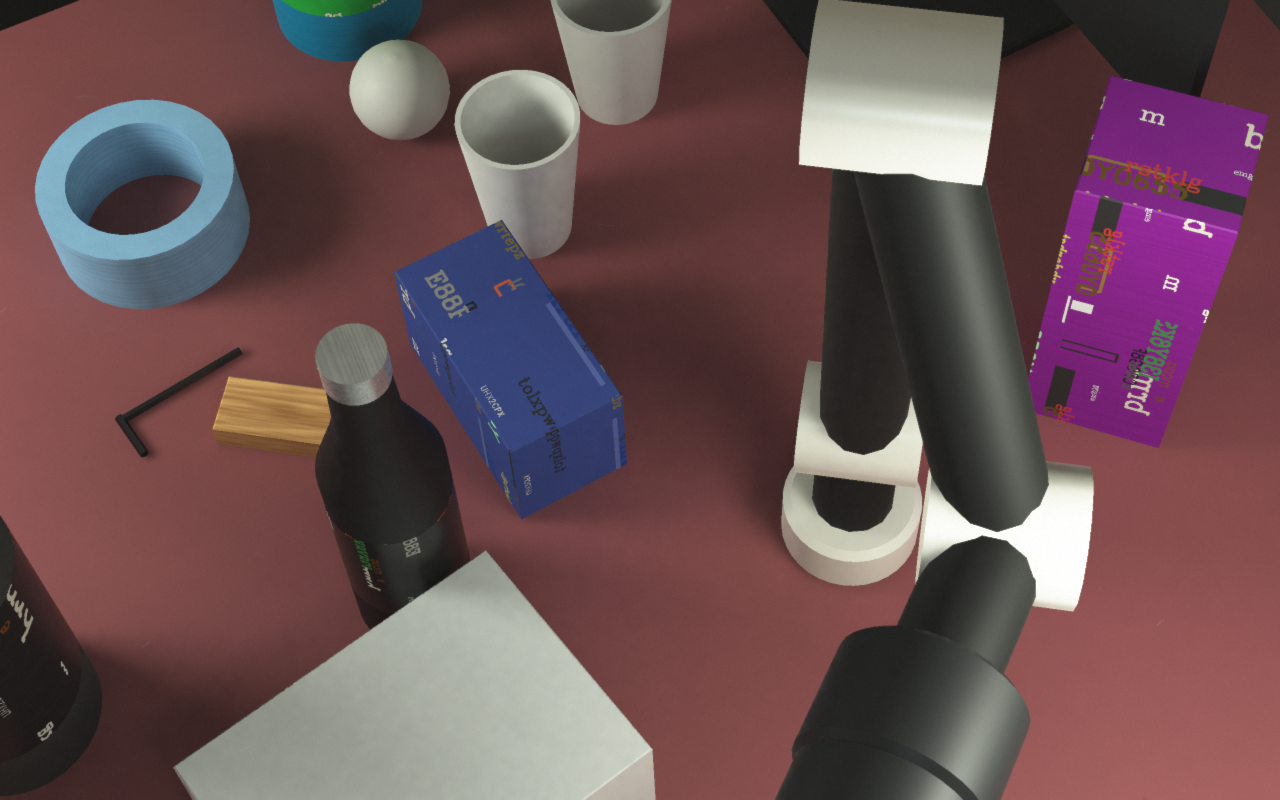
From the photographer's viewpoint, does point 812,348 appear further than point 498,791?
Yes

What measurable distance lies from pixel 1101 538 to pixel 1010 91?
29.1cm

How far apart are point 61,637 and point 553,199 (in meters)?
0.344

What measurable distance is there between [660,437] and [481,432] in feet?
0.326

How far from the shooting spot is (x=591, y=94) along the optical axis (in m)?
1.209

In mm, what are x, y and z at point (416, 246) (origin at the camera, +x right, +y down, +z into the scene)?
(-125, -86, 1193)

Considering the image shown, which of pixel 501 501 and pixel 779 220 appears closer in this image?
pixel 501 501

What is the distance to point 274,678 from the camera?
3.483ft

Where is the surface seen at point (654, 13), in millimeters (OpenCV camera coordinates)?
(8, -219, 1205)

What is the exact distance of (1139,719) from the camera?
1038 mm

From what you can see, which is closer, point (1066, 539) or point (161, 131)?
point (1066, 539)

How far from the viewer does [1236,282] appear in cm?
116.5

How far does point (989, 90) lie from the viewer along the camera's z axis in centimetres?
64.4

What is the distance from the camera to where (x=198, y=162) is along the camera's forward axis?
1193 millimetres

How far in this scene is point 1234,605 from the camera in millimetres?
1067

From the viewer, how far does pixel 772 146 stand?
1.221 meters

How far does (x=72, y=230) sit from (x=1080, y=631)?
0.570 meters
